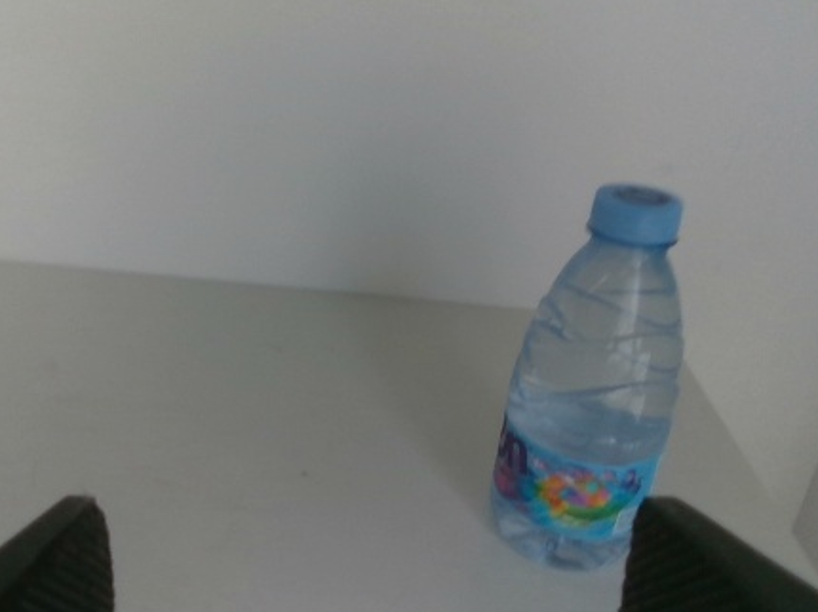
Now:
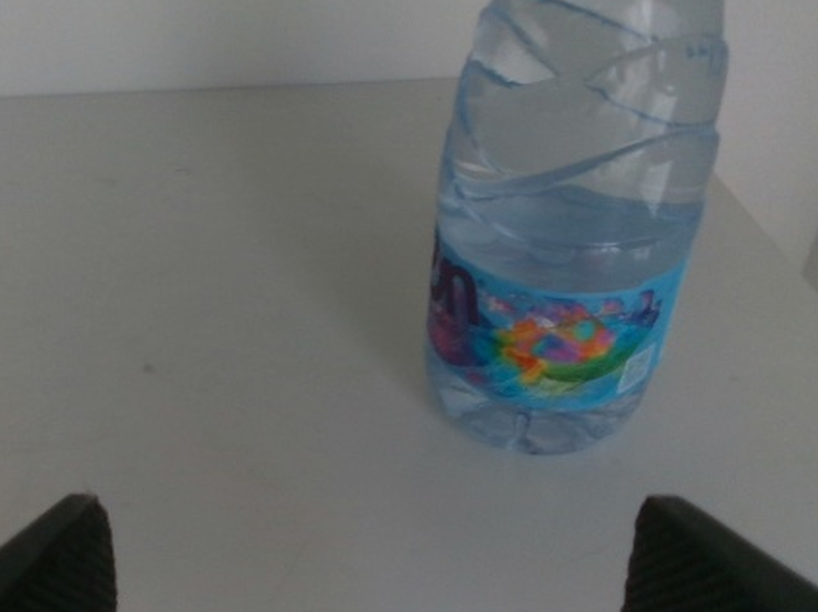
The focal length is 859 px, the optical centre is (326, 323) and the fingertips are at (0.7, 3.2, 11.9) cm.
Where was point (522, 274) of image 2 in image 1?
[555, 447]
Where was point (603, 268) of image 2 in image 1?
[605, 451]
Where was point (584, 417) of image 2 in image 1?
[592, 549]
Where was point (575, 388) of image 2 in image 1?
[585, 524]
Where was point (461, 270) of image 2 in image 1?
[518, 440]
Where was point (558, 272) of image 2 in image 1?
[577, 449]
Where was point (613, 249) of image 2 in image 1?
[611, 440]
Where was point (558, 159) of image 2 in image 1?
[582, 383]
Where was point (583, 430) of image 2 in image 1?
[590, 557]
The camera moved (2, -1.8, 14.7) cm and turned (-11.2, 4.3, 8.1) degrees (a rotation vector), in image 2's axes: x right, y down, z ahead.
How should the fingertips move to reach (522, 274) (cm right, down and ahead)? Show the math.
Match in image 1: (555, 447)
Lens distortion: small
With the camera's turn undone = (555, 447) rotated by (11.2, -4.3, -8.1) degrees = (489, 250)
Parallax in x = 489 - 522 = -33 px
Pixels from centre = 489 - 326 = 163 px
Depth = (focal length * move right - pixels from centre * move ahead) / parallax = (859 * 2 - 163 * 14.7) / (-33) = (1718 - 2396.1) / (-33) = -678.1 / (-33) = 20.5 cm
Right of the camera = (x - centre x) * depth / focal length = (522 - 326) * 20.5 / 859 = 4.7 cm
Down from the camera = (y - centre y) * depth / focal length = (274 - 323) * 20.5 / 859 = -1.2 cm
Offset = (right, down, depth) - fingertips = (4.7, -1.2, 20.5) - (0.7, 3.2, 11.9) = (4.0, -4.4, 8.6) cm
Between the fingers? no
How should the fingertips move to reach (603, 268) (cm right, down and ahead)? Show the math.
Match in image 1: (605, 451)
Lens distortion: small
With the camera's turn undone = (605, 451) rotated by (11.2, -4.3, -8.1) degrees = (537, 247)
Parallax in x = 537 - 603 = -66 px
Pixels from centre = 537 - 326 = 211 px
Depth = (focal length * move right - pixels from centre * move ahead) / parallax = (859 * 2 - 211 * 14.7) / (-66) = (1718 - 3101.7) / (-66) = -1383.7 / (-66) = 21.0 cm
Right of the camera = (x - centre x) * depth / focal length = (603 - 326) * 21.0 / 859 = 6.8 cm
Down from the camera = (y - centre y) * depth / focal length = (268 - 323) * 21.0 / 859 = -1.3 cm
Offset = (right, down, depth) - fingertips = (6.8, -1.3, 21.0) - (0.7, 3.2, 11.9) = (6.1, -4.5, 9.1) cm
Between the fingers? no
